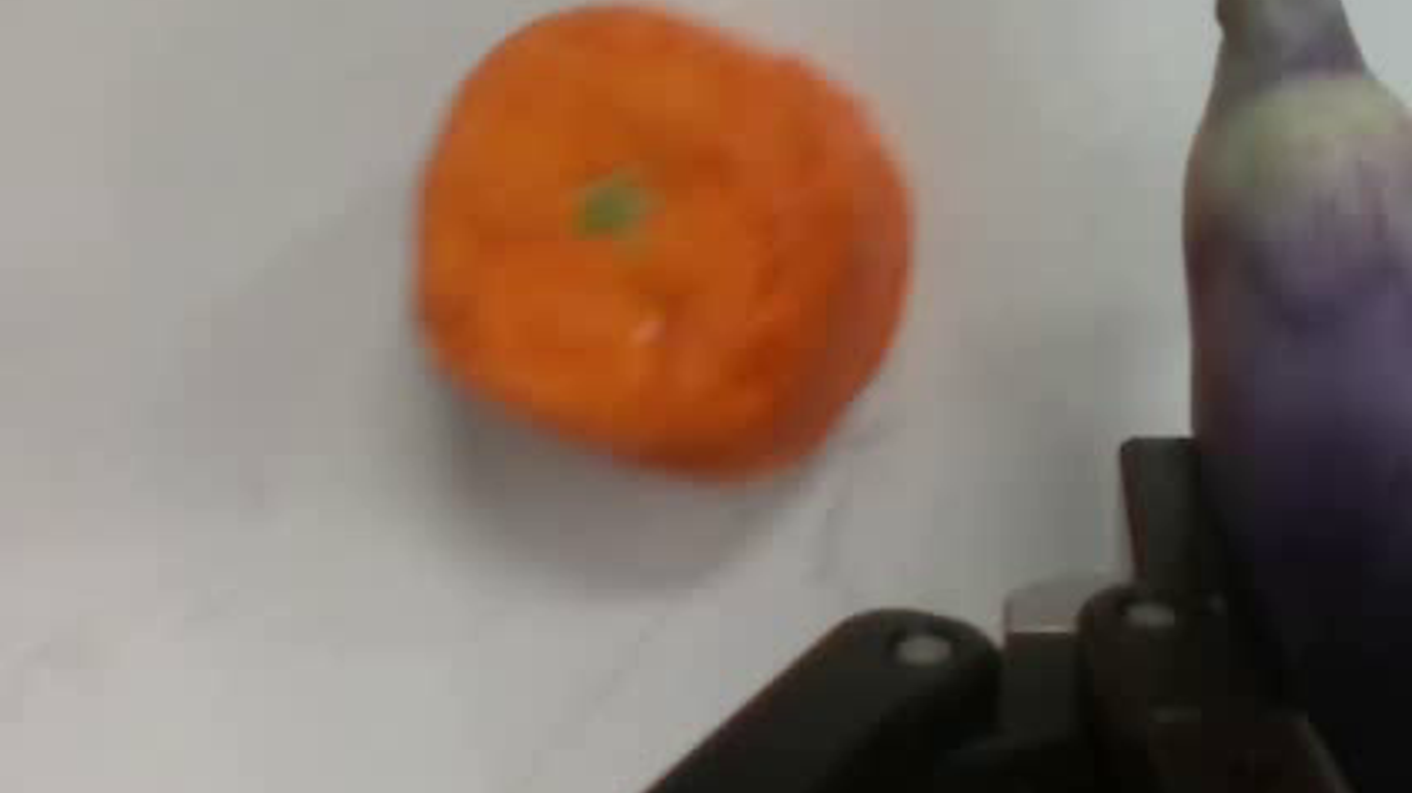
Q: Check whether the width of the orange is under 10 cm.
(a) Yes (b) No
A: a
